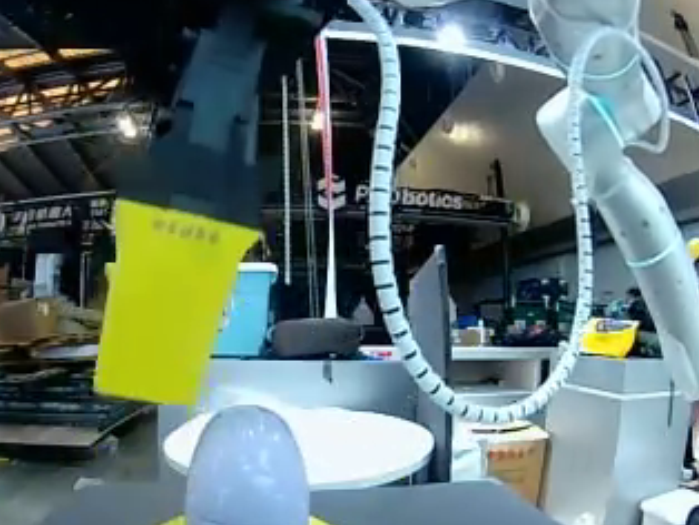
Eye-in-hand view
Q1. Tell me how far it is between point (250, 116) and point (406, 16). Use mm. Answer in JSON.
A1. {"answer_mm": 3898}

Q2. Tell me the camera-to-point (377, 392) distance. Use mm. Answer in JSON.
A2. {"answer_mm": 1464}

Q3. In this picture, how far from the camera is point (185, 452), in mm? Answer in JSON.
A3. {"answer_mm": 892}

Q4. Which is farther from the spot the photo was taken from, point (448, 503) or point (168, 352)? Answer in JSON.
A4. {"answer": "point (448, 503)"}

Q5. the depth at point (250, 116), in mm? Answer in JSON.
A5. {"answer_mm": 96}

